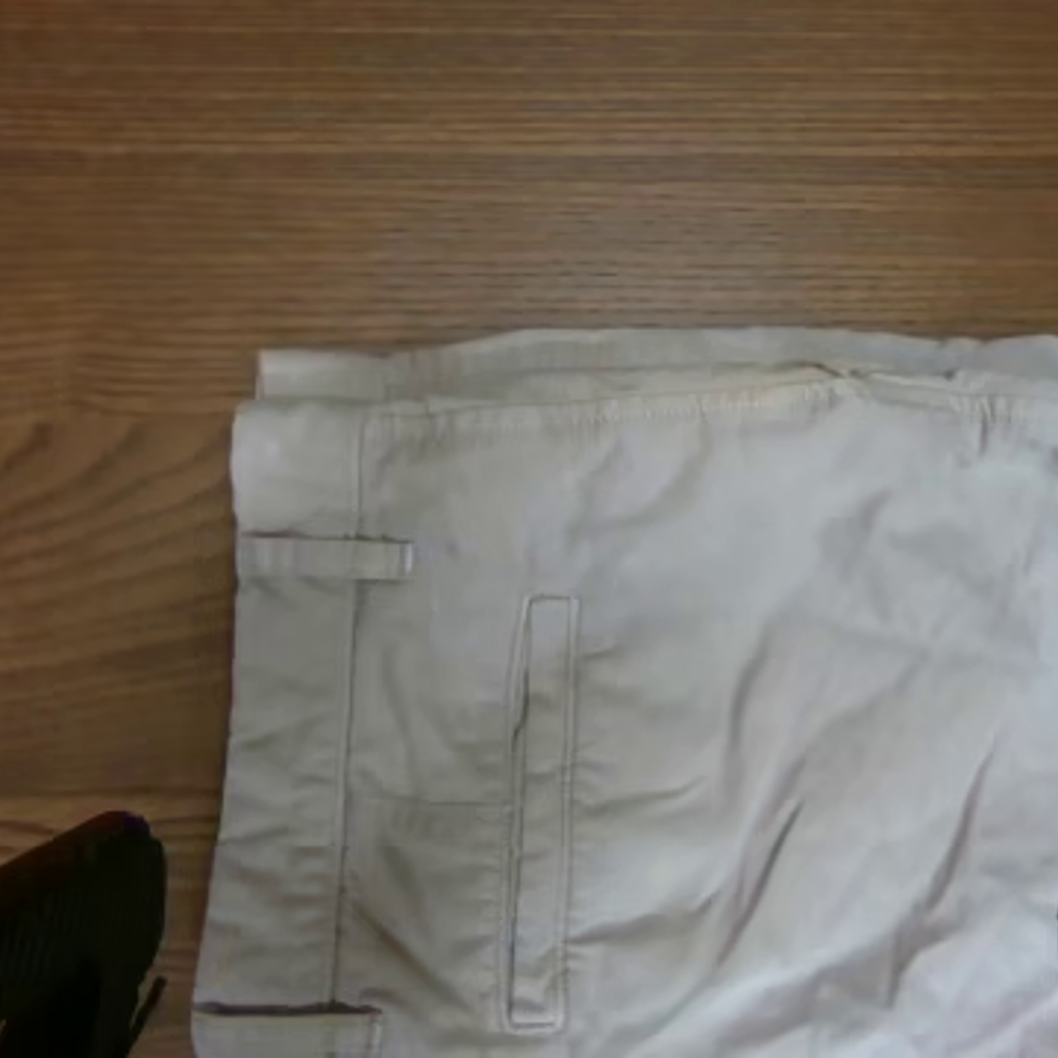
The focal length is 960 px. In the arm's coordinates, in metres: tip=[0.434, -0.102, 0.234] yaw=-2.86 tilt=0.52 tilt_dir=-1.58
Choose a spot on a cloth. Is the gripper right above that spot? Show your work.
Cloth: at (756, 621)
Going straight down, the gripper lands at: (506, 658)
Error right in the image ≈ 0.088 m
Error up in the image ≈ 0.013 m
Image right, in the arm's axes = (cos(yaw), sin(yaw)) = (cos(-2.86), sin(-2.86)) = (-0.961, -0.278)
Image up, in the arm's axes = (-sin(yaw), cos(yaw)) = (0.278, -0.961)
Move = error right × image right + error up × image up = 0.088 × (-0.961, -0.278) + 0.013 × (0.278, -0.961) = (-0.081, -0.037) m
Target = tip + move = (0.434, -0.102) + (-0.081, -0.037) = (0.353, -0.139) m
Distance to move = √((-0.081)² + (-0.037)²) = 0.089 m
Lined up (within 0.02 m)? 0.089 ≥ 0.02, so no
